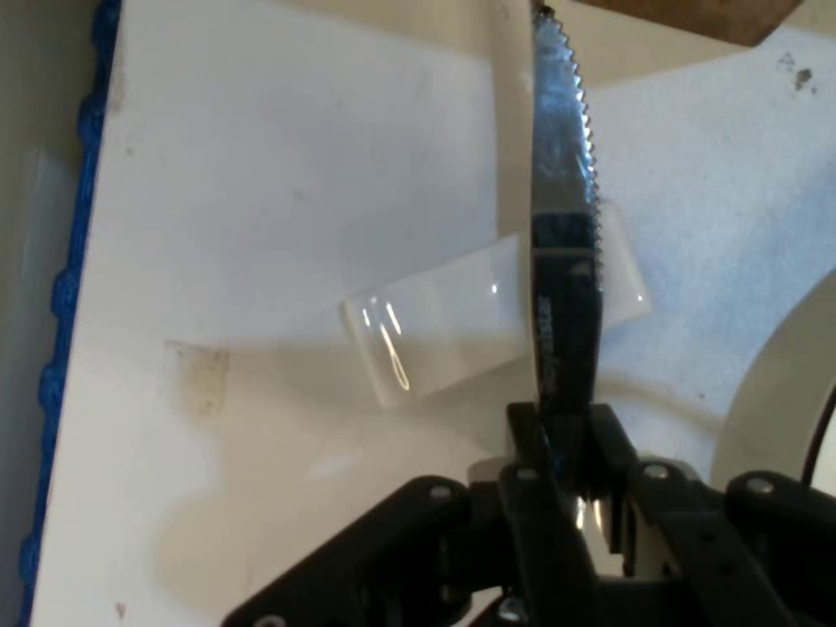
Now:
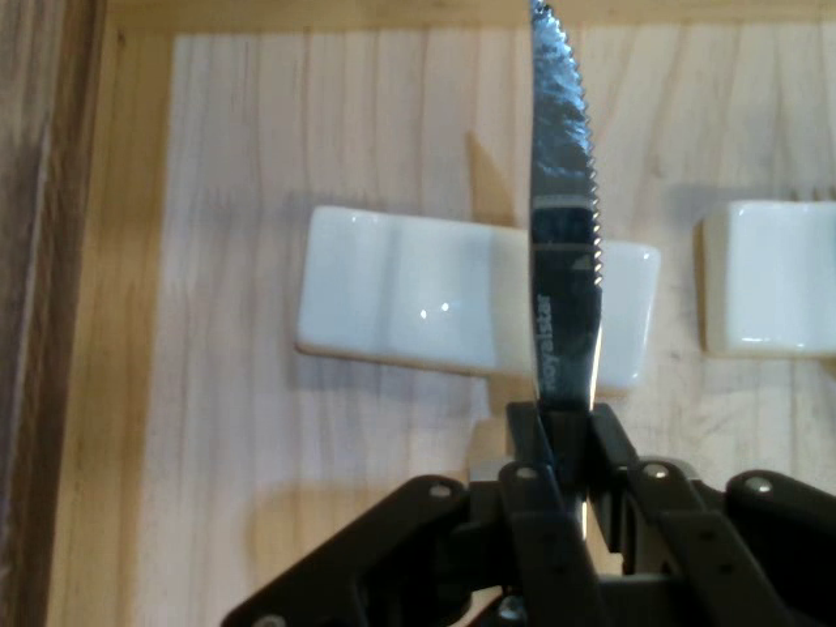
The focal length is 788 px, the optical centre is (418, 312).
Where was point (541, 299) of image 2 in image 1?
moved
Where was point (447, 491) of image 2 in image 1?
on the gripper
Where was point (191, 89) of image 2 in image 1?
out of view
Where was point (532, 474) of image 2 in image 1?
on the gripper
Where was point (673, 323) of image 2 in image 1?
out of view
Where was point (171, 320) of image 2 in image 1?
out of view
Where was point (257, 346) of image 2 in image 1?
out of view
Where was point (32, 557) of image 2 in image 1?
out of view
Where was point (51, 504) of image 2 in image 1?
out of view
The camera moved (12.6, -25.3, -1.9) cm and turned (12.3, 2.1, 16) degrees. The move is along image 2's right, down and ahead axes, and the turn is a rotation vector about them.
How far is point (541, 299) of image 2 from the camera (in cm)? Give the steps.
Match in image 1: it moved, so can't triangulate
Depth by eye ≈ 16.8 cm
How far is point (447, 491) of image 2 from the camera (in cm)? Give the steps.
Match in image 1: it moves with the camera, so can't triangulate
Depth by eye ≈ 13.5 cm
